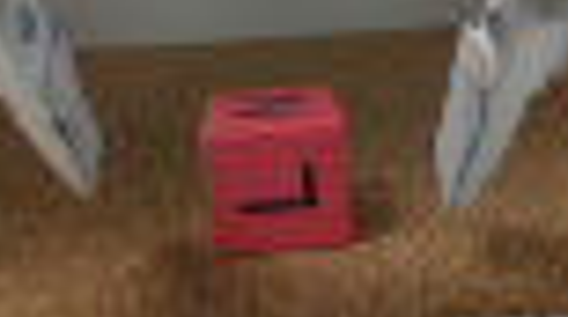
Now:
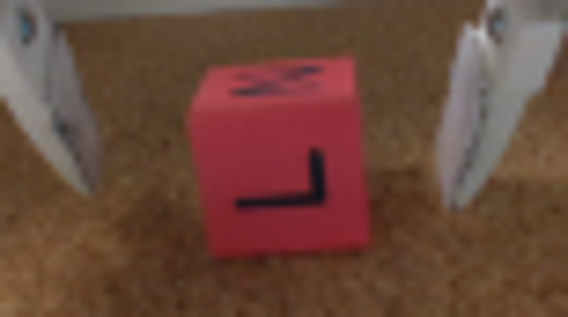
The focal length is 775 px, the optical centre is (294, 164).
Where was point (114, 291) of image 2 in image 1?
[138, 284]
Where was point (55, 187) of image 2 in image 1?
[60, 201]
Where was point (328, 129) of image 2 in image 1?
[318, 144]
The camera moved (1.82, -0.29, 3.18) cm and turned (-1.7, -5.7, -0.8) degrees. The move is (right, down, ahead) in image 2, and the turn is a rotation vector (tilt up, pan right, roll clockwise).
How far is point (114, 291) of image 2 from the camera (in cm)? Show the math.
Same point in image 1: (138, 284)
Lens distortion: small
Corrected for the turn = (138, 284) rotated by (1.7, 5.7, 0.8) degrees = (216, 257)
Parallax in x = 216 − 114 = 102 px
Pixels from centre = 216 − 294 = -78 px
Depth = (focal length × move right − pixels from centre × move ahead) / parallax = (775 × 1.82 − (-78) × 3.18) / 102 = (1410.5 − (-248.04)) / 102 = 1658.54 / 102 = 16.3 cm
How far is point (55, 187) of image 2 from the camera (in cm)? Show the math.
Same point in image 1: (60, 201)
Lens distortion: small
Corrected for the turn = (60, 201) rotated by (1.7, 5.7, 0.8) degrees = (142, 175)
Parallax in x = 142 − 55 = 87 px
Pixels from centre = 142 − 294 = -152 px
Depth = (focal length × move right − pixels from centre × move ahead) / parallax = (775 × 1.82 − (-152) × 3.18) / 87 = (1410.5 − (-483.36)) / 87 = 1893.86 / 87 = 21.8 cm
